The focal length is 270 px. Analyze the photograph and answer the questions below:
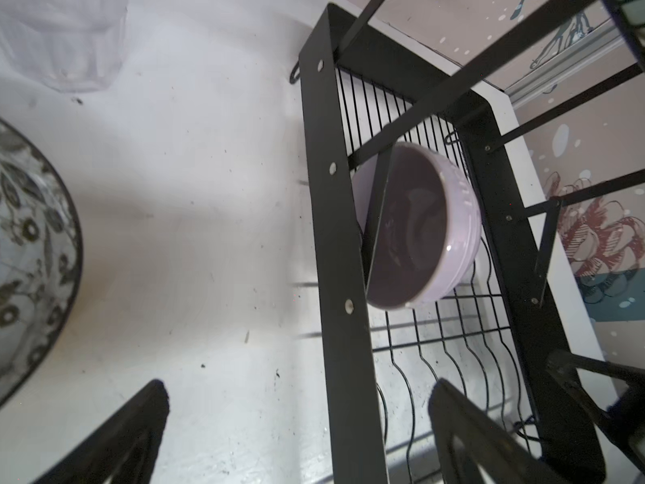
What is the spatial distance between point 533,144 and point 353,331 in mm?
768

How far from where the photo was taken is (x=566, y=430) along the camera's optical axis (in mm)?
308

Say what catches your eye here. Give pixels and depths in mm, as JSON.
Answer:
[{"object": "lilac bowl", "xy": [456, 234], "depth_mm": 160}]

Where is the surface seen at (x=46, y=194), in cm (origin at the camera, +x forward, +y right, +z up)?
(9.4, -10.6, 1.7)

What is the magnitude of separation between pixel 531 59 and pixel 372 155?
708mm

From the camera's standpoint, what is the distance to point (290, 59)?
0.297 meters

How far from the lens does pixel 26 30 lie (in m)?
0.125

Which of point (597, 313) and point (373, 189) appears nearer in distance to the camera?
point (373, 189)

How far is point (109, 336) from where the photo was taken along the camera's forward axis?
5.88 inches

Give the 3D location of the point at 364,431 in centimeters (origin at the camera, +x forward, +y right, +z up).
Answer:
(15.5, 2.2, -9.8)

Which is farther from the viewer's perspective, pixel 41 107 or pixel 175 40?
pixel 175 40

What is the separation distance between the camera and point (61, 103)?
6.44 inches

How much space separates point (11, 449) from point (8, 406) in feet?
0.060

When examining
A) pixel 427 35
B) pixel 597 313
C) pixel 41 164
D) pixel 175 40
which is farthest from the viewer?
pixel 597 313

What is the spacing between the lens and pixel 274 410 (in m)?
0.193

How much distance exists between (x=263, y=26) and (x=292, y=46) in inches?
1.42

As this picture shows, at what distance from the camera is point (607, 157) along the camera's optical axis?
23.52 inches

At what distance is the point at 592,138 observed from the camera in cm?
61.6
